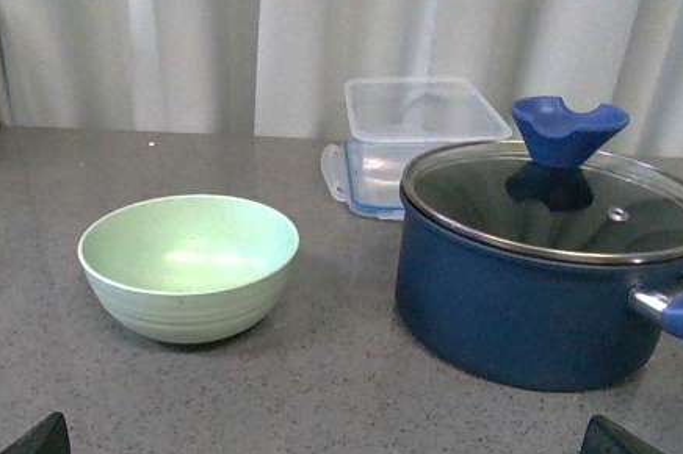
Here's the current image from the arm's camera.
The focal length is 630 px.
How far off is the dark blue pot at pixel <520, 321> from whoever took this picture? Reply in plain English.

From the viewpoint of this photo, the dark blue pot at pixel <520, 321> is 32.2cm away.

How far does the TCP still need to travel forward to reach the level of the green bowl at pixel <187, 268>? Reply in plain English.

The forward distance from the fingertips along the gripper's pointing direction to the green bowl at pixel <187, 268> is 30.9cm.

How much lateral travel brings the tool tip in line with the dark blue pot at pixel <520, 321>? Reply in plain English.

The off-center distance of the dark blue pot at pixel <520, 321> from the gripper centerline is 12.5cm right.

